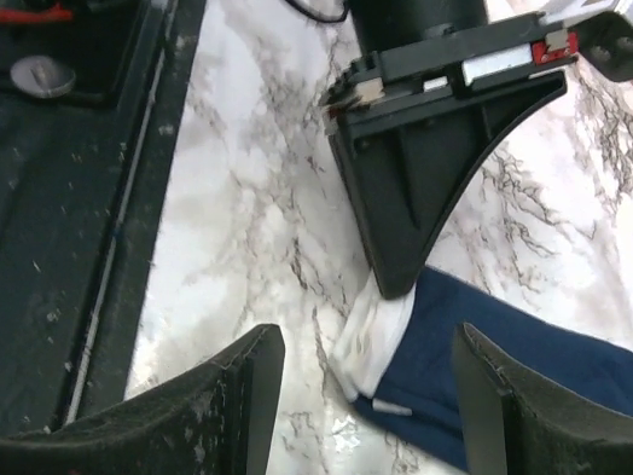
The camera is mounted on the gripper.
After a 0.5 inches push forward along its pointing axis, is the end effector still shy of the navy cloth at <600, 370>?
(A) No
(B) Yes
B
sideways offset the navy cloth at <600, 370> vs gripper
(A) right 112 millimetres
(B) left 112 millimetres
A
